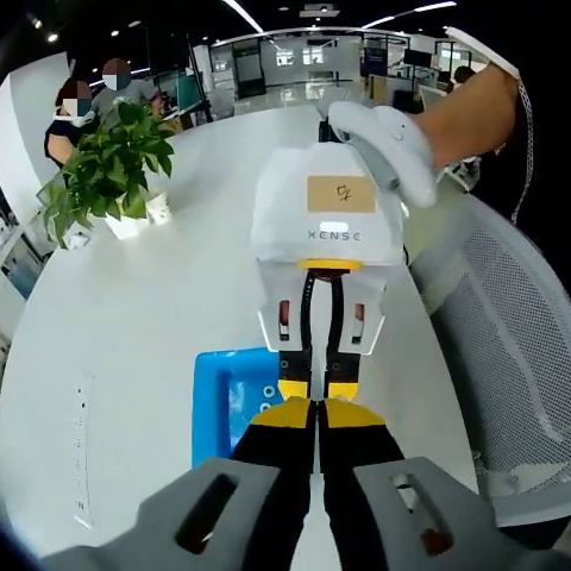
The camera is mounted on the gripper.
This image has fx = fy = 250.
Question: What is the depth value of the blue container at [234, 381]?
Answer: 29.5 cm.

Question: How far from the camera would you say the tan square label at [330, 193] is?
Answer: 8.7 cm.

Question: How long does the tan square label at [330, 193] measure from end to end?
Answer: 2.5 cm.

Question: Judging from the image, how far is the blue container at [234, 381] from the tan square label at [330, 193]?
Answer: 28.2 cm.

